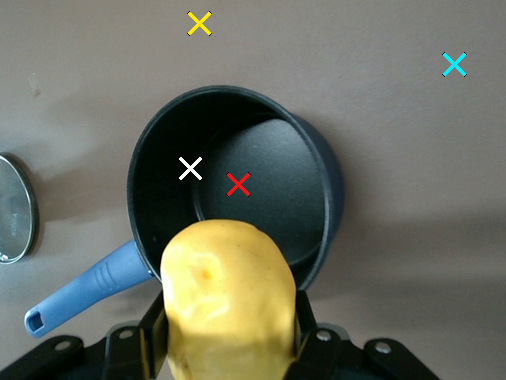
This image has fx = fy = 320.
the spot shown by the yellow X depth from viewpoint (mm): 321
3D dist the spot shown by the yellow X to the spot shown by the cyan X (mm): 235
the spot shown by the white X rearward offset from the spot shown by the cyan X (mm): 90
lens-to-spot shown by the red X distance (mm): 313
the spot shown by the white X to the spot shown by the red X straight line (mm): 52
